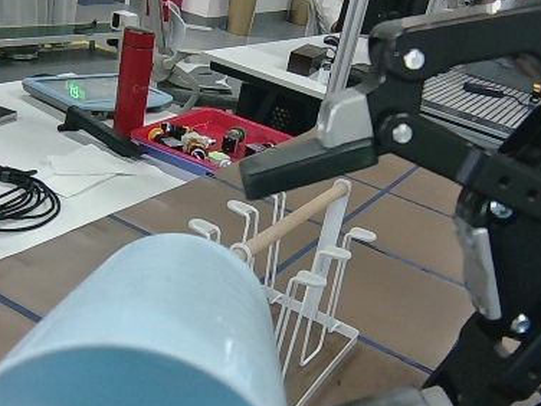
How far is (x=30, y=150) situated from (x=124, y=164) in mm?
173

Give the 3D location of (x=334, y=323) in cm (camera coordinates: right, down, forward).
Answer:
(7.4, 13.9, 77.0)

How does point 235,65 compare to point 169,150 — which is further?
point 235,65

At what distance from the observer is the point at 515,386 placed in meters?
0.206

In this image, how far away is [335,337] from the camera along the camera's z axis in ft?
2.495

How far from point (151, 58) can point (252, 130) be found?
0.966 ft

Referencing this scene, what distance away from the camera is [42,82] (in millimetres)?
1502

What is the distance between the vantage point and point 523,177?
186mm

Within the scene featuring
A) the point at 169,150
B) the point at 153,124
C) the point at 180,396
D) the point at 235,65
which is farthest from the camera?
the point at 235,65

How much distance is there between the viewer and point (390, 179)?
4.231 feet

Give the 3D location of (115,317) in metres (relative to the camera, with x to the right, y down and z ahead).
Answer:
(-0.034, 0.025, 0.145)

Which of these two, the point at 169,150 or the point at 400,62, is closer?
the point at 400,62

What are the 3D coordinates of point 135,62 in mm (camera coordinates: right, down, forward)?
(-268, -279, 1325)

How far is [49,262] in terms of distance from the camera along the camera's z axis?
77.1 cm

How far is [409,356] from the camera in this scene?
2.503 feet

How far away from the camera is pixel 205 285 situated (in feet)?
0.563

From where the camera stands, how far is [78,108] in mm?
1367

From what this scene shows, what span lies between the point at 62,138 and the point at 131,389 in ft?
3.903

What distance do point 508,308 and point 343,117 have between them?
79 mm

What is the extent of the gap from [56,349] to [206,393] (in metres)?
0.068

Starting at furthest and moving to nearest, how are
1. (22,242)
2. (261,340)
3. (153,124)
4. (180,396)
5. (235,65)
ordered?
(235,65) → (153,124) → (22,242) → (180,396) → (261,340)

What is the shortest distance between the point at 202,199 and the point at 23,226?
10.54 inches
